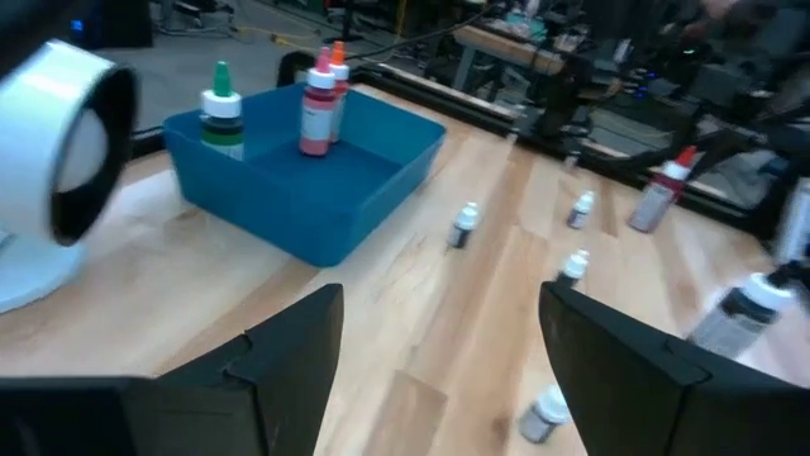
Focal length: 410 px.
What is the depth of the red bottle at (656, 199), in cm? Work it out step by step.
Physical span ≈ 12.3 cm
Endpoints: (634, 229), (695, 149)
Apparent span = √((695 − 634)² + (229 − 149)²) = 101 px
Distance from the camera = focal length × physical span / apparent span = 410 × 12.3 / 101 = 49.9 cm
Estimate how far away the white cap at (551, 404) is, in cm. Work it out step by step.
Physical span ≈ 2.0 cm
Endpoints: (546, 392), (559, 423)
Apparent span = √((559 − 546)² + (423 − 392)²) = 34 px
Distance from the camera = focal length × physical span / apparent span = 410 × 2.0 / 34 = 24.1 cm
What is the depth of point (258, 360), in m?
0.065
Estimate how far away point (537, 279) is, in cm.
41.0
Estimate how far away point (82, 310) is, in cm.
25.5
